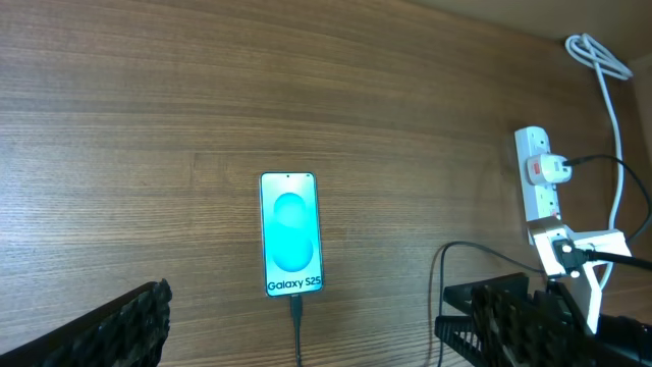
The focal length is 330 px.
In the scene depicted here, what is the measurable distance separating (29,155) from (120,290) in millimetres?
160

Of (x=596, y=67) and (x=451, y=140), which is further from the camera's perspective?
(x=596, y=67)

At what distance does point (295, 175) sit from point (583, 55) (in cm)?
69.8

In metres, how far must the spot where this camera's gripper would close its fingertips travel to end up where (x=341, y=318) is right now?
0.338

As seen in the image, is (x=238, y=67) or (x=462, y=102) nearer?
(x=238, y=67)

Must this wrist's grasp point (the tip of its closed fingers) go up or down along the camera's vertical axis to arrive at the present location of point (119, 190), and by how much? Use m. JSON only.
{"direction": "up", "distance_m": 0.028}

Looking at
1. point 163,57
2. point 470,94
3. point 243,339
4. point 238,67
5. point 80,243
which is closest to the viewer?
point 80,243

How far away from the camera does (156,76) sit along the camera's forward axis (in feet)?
1.245

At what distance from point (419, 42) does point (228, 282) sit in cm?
46.6

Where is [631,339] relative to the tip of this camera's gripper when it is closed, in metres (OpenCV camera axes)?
(0.219, 0.078, 0.139)

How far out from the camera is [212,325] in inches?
13.86

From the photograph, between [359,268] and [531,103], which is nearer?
[359,268]

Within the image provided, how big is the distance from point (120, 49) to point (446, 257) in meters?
0.497

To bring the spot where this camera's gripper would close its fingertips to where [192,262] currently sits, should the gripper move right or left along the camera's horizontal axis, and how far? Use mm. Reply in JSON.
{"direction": "left", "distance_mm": 145}

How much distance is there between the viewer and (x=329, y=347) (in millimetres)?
394

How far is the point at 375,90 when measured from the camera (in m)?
0.491

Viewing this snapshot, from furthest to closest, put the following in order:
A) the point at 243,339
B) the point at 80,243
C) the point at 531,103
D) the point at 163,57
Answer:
the point at 531,103 → the point at 163,57 → the point at 243,339 → the point at 80,243

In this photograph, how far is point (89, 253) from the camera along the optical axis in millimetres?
324

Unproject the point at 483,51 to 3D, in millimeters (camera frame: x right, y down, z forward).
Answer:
(286, -242, 597)

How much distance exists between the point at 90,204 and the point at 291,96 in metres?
0.260

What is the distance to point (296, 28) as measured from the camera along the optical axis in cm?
46.1

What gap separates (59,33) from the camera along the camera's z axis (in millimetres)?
351

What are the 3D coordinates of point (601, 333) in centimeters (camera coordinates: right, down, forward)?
(20.5, 11.1, 24.3)

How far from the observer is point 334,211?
16.91 inches

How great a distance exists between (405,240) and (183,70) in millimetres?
360

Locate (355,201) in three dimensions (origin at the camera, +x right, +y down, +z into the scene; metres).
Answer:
(0.038, 0.023, 0.444)

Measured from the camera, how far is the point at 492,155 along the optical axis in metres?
0.556
